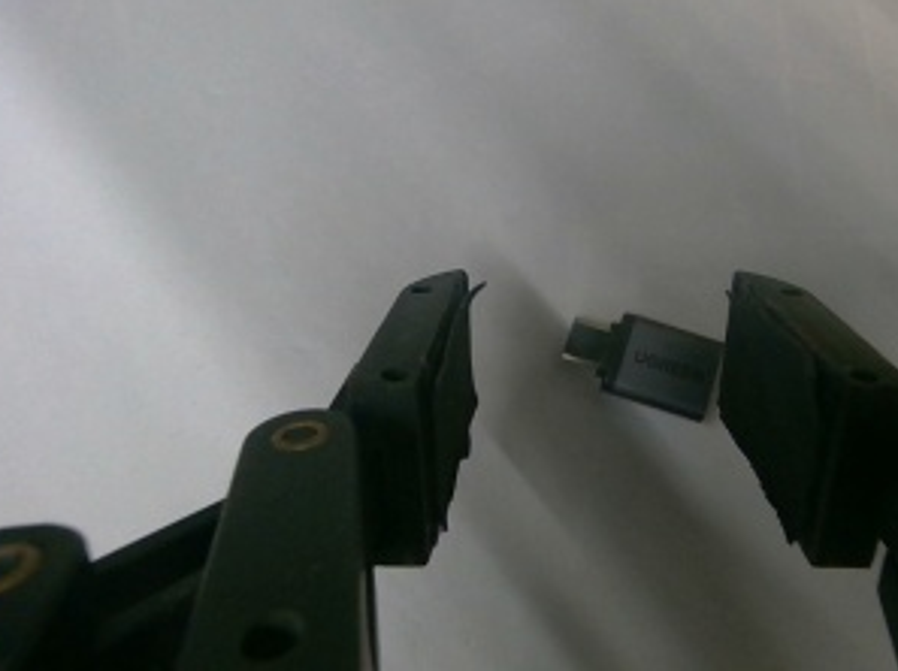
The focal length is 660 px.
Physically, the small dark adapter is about 2.7 cm in length.
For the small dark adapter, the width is 1.4 cm.
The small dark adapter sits 11.4 cm from the camera.
